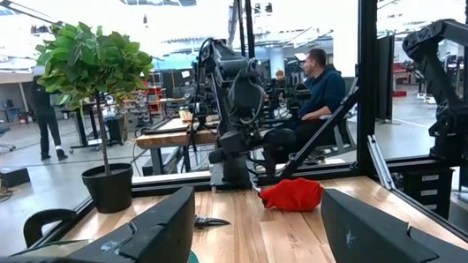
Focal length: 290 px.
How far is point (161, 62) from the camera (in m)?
4.60
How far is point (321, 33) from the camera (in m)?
4.46
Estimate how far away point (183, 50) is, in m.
4.53
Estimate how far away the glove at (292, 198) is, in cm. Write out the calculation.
Actual size ≈ 6.7 cm
Edge pixels: (292, 180), (292, 211)
Size in pixels = 211 - 180 = 31 px
Distance from the camera = focal length * actual size / size in pixels = 290 * 6.7 / 31 = 62.7 cm
